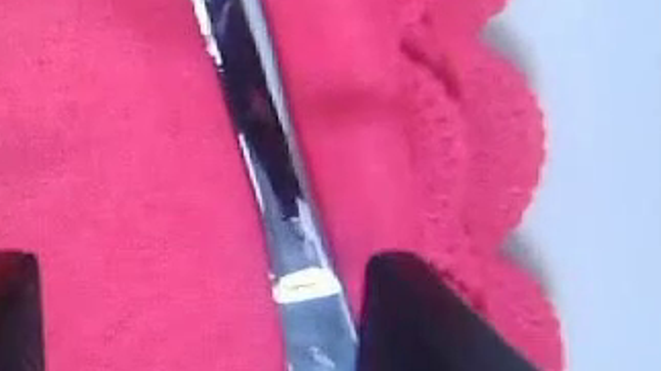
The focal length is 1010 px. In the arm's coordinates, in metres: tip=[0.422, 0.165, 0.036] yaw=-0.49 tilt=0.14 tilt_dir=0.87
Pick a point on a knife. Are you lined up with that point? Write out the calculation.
Knife: pixel (230, 35)
Spot straight below the gripper: (192, 182)
Gap right in the picture: about 0.006 m
Gap up in the picture: about 0.025 m
Picture right, in the arm's axes = (cos(yaw), sin(yaw)) = (cos(-0.49), sin(-0.49)) = (0.882, -0.471)
Picture up, in the arm's axes = (-sin(yaw), cos(yaw)) = (0.471, 0.882)
Move = gap right * picture right + gap up * picture up = 0.006 * (0.882, -0.471) + 0.025 * (0.471, 0.882) = (0.017, 0.019) m
Target = tip + move = (0.422, 0.165) + (0.017, 0.019) = (0.439, 0.184) m
Distance to move = sqrt(0.017^2 + 0.019^2) = 0.025 m
Lined up (within 0.02 m)? 0.025 >= 0.02, so no
